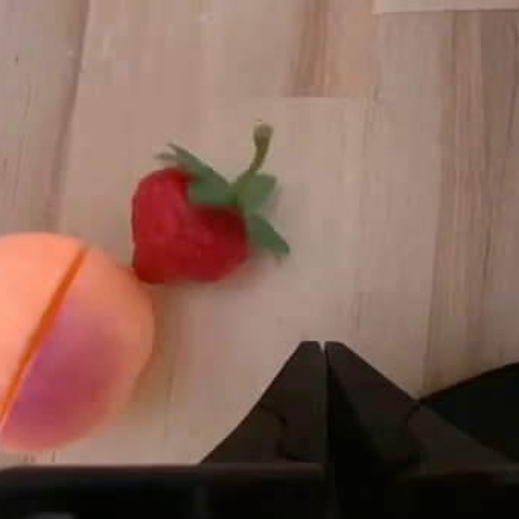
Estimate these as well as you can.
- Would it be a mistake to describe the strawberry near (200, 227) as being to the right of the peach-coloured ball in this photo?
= no
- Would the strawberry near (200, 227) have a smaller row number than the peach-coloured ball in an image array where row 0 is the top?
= yes
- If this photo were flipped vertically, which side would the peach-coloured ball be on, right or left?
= left
